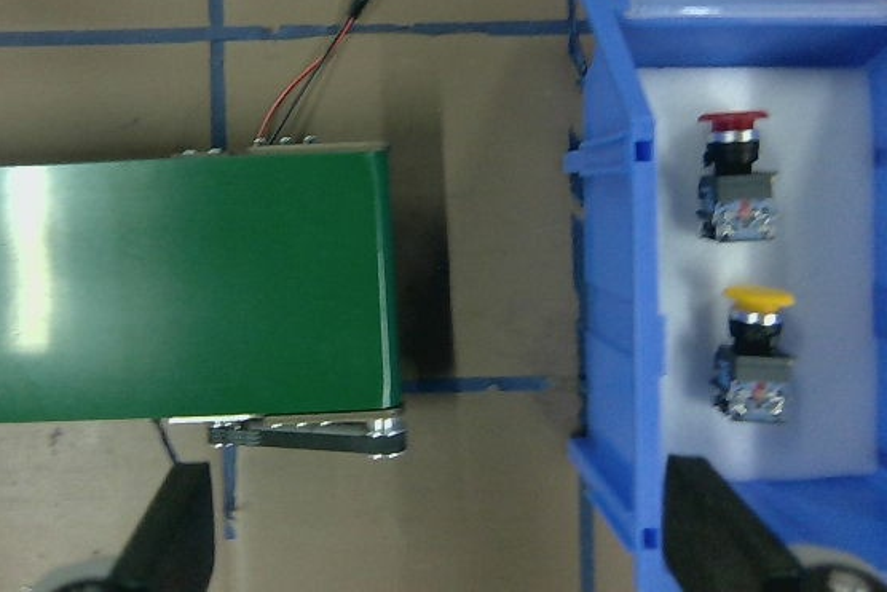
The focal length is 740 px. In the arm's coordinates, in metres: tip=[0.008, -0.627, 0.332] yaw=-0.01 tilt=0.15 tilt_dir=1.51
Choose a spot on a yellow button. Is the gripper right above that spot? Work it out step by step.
Yellow button: at (756, 299)
Going straight down, the gripper lands at: (402, 333)
Offset right in the picture ≈ 0.206 m
Offset up in the picture ≈ 0.015 m
Picture right, in the arm's axes = (cos(yaw), sin(yaw)) = (cos(-0.01), sin(-0.01)) = (1.000, -0.010)
Picture up, in the arm's axes = (-sin(yaw), cos(yaw)) = (0.010, 1.000)
Move = offset right × picture right + offset up × picture up = 0.206 × (1.000, -0.010) + 0.015 × (0.010, 1.000) = (0.206, 0.013) m
New position = tip + move = (0.008, -0.627) + (0.206, 0.013) = (0.214, -0.614) m
Distance to move = √(0.206² + 0.013²) = 0.206 m
Lined up (within 0.02 m)? 0.206 ≥ 0.02, so no
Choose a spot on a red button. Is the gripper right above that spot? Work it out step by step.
Red button: at (731, 122)
Going straight down, the gripper lands at: (402, 333)
Offset right in the picture ≈ 0.194 m
Offset up in the picture ≈ 0.118 m
Picture right, in the arm's axes = (cos(yaw), sin(yaw)) = (cos(-0.01), sin(-0.01)) = (1.000, -0.010)
Picture up, in the arm's axes = (-sin(yaw), cos(yaw)) = (0.010, 1.000)
Move = offset right × picture right + offset up × picture up = 0.194 × (1.000, -0.010) + 0.118 × (0.010, 1.000) = (0.195, 0.116) m
New position = tip + move = (0.008, -0.627) + (0.195, 0.116) = (0.203, -0.511) m
Distance to move = √(0.195² + 0.116²) = 0.227 m
Lined up (within 0.02 m)? 0.227 ≥ 0.02, so no
